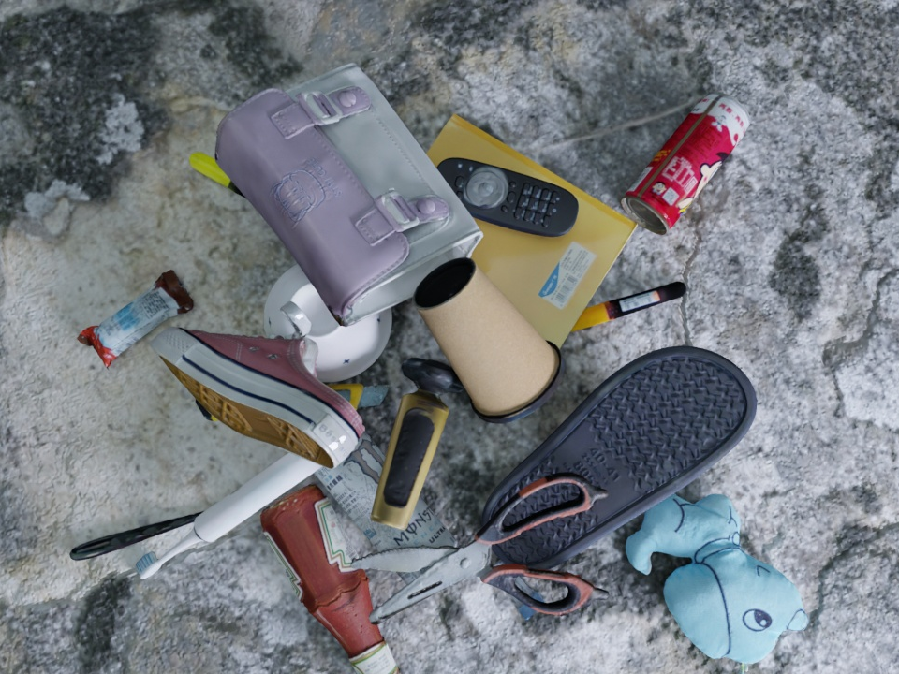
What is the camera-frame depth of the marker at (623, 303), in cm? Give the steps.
Edges: (575, 322), (686, 285)
Actual size parallel to the image plane ≈ 10.9 cm
Apparent size = √((686 − 575)² + (322 − 285)²) = 117 px
Focal length ≈ 860 px
Depth = focal length × actual size ÷ apparent size = 860 × 10.9 ÷ 117 = 80.1 cm
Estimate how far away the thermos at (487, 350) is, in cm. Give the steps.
Edges: (444, 263), (529, 412)
Actual size parallel to the image plane ≈ 14.5 cm
Apparent size = √((529 − 444)² + (412 − 263)²) = 172 px
Depth = focal length × actual size ÷ apparent size = 860 × 14.5 ÷ 172 = 72.5 cm
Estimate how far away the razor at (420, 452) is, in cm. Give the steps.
Edges: (436, 360), (400, 529)
Actual size parallel to the image plane ≈ 14.8 cm
Apparent size = √((436 − 400)² + (529 − 360)²) = 173 px
Depth = focal length × actual size ÷ apparent size = 860 × 14.8 ÷ 173 = 73.6 cm
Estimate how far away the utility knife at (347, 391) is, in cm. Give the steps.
Edges: (204, 412), (385, 396)
Actual size parallel to the image plane ≈ 16.5 cm
Apparent size = √((385 − 204)² + (412 − 396)²) = 182 px
Depth = focal length × actual size ÷ apparent size = 860 × 16.5 ÷ 182 = 78.0 cm
